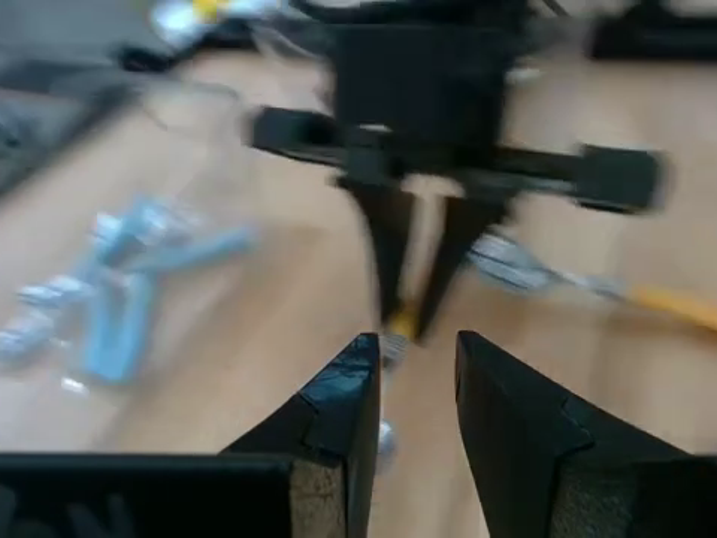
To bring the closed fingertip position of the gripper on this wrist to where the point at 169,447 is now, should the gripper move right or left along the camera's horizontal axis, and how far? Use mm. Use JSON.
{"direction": "left", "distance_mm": 113}

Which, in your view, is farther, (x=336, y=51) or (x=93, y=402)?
(x=93, y=402)

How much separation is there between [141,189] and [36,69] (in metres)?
3.832

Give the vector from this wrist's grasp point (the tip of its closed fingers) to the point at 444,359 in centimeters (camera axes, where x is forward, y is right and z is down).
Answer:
(16.2, 3.7, 3.1)

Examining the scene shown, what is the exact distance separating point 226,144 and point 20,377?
0.902ft

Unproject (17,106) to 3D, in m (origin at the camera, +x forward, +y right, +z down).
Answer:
(2.978, -2.099, -0.996)

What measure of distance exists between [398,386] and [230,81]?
480mm

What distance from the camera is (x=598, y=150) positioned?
0.605 feet

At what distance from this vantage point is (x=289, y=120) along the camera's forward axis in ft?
0.784

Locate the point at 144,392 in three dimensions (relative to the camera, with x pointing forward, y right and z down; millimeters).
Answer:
(288, -128, 74)

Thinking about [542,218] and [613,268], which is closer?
[613,268]

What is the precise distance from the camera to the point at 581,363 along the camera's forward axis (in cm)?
25.5

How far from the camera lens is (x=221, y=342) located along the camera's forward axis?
30.6 centimetres

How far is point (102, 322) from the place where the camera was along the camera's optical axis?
1.047 ft

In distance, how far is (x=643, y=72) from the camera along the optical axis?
0.460 metres

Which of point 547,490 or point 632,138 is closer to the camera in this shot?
point 547,490

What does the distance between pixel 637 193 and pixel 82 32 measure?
4504mm

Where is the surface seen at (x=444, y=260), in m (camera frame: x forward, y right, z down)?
(0.225, 0.040, -0.004)

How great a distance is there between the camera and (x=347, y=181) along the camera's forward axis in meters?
0.226

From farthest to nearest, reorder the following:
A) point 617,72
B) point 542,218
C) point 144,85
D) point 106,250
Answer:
point 144,85 → point 617,72 → point 106,250 → point 542,218

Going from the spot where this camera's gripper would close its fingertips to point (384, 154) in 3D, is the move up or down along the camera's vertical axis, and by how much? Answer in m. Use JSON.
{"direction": "up", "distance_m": 0.069}

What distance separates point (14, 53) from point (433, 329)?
4.538 metres

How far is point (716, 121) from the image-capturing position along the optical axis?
15.26 inches

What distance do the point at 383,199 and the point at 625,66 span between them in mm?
391

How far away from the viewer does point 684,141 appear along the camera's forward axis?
37.5 cm

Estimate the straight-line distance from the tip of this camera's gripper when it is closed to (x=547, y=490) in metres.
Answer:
0.051

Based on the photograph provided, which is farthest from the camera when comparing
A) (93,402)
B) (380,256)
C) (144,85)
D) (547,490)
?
(144,85)
